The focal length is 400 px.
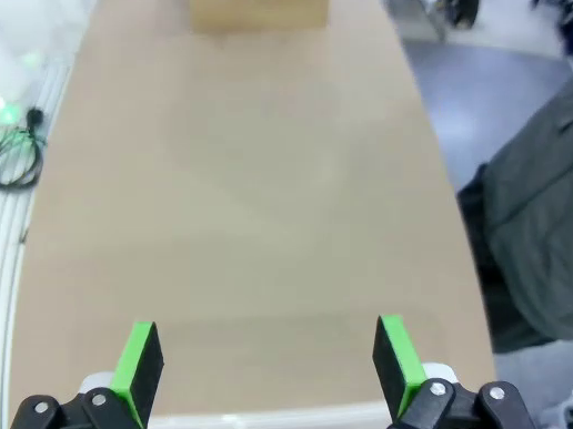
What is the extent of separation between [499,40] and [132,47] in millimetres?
2440

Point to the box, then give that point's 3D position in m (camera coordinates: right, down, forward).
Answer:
(259, 9), at (-0.043, -0.355, 0.638)

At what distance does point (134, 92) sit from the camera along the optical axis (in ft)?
1.970

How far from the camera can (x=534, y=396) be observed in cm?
121.6

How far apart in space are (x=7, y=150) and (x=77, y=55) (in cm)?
26.0

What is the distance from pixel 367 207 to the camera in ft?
1.694

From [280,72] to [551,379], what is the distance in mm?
1496

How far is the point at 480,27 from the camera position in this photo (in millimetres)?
2274

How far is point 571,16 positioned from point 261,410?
128.78 inches

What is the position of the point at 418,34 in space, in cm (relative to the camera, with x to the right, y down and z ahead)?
(79.1, -105.8, 215.4)

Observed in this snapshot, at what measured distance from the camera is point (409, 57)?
80.48 inches

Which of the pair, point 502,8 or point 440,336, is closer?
point 440,336

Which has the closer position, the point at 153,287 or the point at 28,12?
the point at 153,287

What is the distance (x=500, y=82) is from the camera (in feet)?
6.609

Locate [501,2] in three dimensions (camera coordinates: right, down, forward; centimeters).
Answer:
(164.8, -158.8, 246.4)

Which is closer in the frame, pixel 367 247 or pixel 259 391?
pixel 259 391

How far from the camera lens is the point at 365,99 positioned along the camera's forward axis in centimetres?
60.5

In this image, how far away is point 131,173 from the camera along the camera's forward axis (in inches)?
20.86
